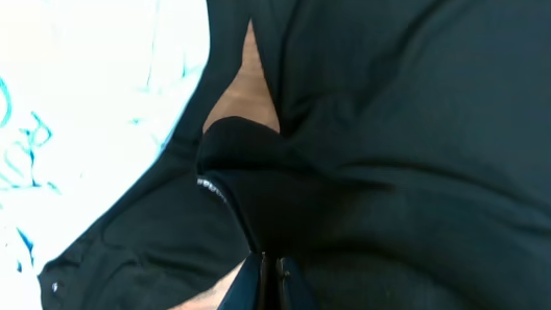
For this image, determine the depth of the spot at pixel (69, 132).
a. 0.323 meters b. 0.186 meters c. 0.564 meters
a. 0.323 meters
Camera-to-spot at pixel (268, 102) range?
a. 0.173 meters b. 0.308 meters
b. 0.308 meters
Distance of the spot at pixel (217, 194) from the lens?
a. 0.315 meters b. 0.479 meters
a. 0.315 meters
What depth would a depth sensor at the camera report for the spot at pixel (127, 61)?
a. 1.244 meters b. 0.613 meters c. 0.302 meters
c. 0.302 meters
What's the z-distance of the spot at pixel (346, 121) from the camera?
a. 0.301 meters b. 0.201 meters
a. 0.301 meters
